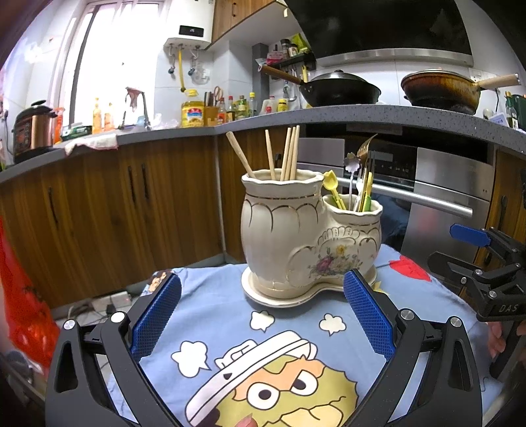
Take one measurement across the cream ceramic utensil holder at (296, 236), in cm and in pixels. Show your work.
Actual size ≈ 13.1 cm
Edges: (310, 287), (311, 171)
Size in the image = √((311 − 310)² + (287 − 171)²) = 116 px
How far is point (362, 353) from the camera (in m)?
0.151
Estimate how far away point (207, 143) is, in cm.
91.5
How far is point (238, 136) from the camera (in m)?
0.789
